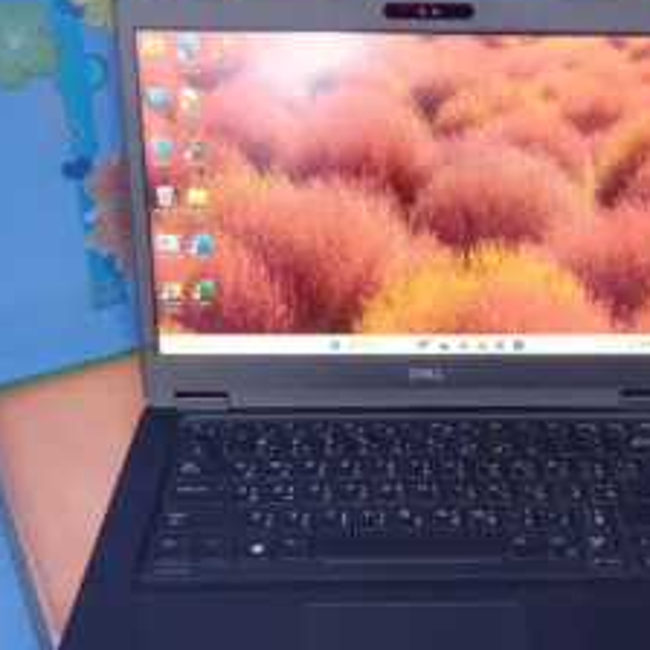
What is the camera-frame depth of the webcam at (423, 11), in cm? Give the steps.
Opposite edges: (383, 11), (474, 11)
True size parallel to the image plane ≈ 4.8 cm
Size in pixels = 474 - 383 = 91 px
Focal length ≈ 870 px
Depth = focal length × true size / size in pixels = 870 × 4.8 / 91 = 45.9 cm
